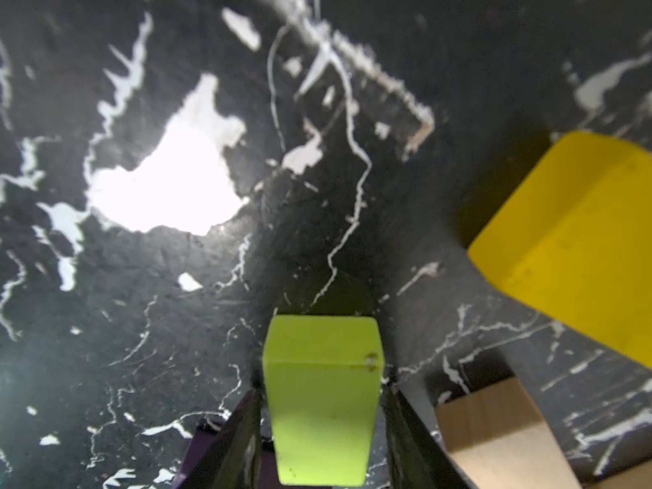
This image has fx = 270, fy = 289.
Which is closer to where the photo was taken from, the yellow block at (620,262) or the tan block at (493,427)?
yellow block
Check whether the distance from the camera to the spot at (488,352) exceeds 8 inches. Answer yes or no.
no
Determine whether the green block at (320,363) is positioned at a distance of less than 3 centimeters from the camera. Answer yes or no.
no
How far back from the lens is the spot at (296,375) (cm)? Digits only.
6.9
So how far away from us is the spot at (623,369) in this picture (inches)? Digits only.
3.4
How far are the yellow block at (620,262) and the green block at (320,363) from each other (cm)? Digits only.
6.4
